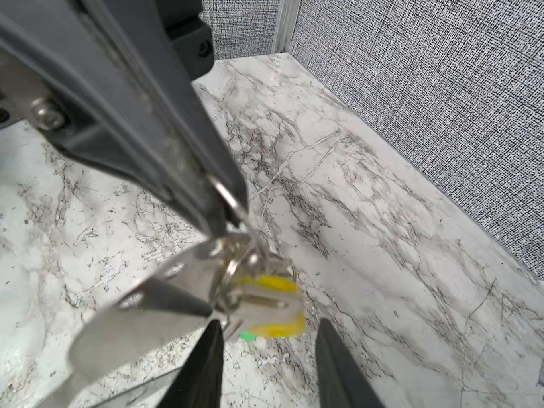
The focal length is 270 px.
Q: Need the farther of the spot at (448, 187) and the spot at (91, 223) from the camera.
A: spot at (448, 187)
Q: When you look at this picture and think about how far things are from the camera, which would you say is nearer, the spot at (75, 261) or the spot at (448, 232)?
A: spot at (75, 261)
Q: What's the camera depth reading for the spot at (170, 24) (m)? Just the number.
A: 0.101
